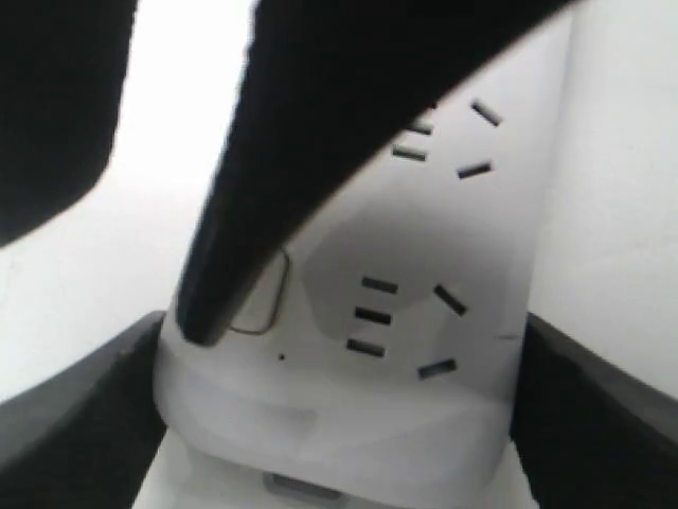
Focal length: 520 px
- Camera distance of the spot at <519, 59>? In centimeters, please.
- Roughly 11.5 centimeters
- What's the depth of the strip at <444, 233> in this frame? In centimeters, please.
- Roughly 10.5 centimeters
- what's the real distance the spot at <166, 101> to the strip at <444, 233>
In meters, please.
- Roughly 0.090 meters
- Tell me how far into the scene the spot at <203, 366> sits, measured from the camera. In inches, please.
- Roughly 3.9 inches
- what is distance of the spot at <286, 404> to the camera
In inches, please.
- Roughly 3.8 inches
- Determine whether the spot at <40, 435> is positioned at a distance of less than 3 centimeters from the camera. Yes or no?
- No
